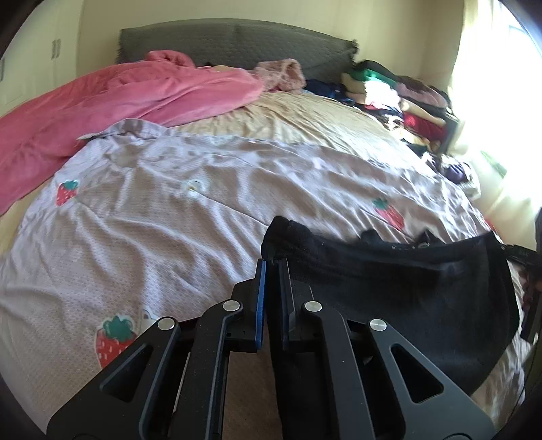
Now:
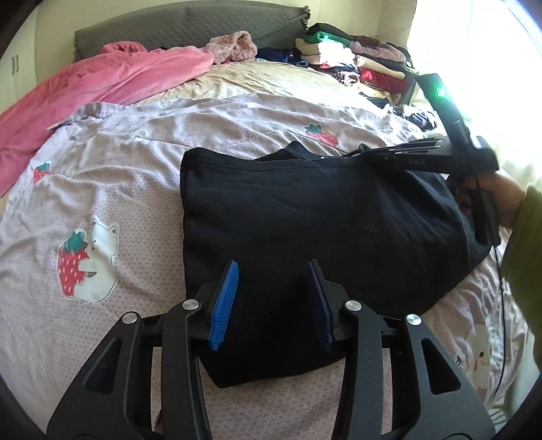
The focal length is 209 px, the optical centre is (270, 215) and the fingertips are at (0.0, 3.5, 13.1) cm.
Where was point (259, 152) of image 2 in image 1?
[336, 239]
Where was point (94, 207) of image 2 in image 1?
[144, 294]
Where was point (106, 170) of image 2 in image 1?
[153, 231]
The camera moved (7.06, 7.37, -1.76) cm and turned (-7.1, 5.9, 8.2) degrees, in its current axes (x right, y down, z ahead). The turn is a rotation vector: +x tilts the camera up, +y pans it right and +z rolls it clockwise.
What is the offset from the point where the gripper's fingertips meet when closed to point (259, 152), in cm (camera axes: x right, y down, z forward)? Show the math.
Same point in image 1: (336, 239)
Lens distortion: small
Without the rotation = (336, 239) rotated by (7.1, -5.9, -8.2) degrees = (314, 205)
Shift in x = 314 − 259 = 55 px
Pixels from centre = 314 − 270 = 44 px
Depth = (focal length × move right − pixels from centre × move ahead) / shift = (209 × 7.06 − 44 × (-1.76)) / 55 = (1475.54 − (-77.44)) / 55 = 1552.98 / 55 = 28.2 cm
Right of the camera ≈ -1.5 cm
Down from the camera ≈ -8.8 cm
Offset = (right, down, depth) − fingertips = (-1.5, -8.8, 28.2) − (0.0, 3.5, 13.1) = (-1.5, -12.3, 15.1) cm
Would the fingertips close on that exact spot? no
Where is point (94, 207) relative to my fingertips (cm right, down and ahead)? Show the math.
Same point in image 1: (144, 294)
Lens distortion: too large to triangulate
Depth by eye ≈ 16.7 cm
Right of the camera ≈ -19.2 cm
Down from the camera ≈ -0.9 cm
Offset = (right, down, depth) − fingertips = (-19.2, -0.9, 16.7) − (0.0, 3.5, 13.1) = (-19.2, -4.4, 3.6) cm
Would the fingertips close on that exact spot? no
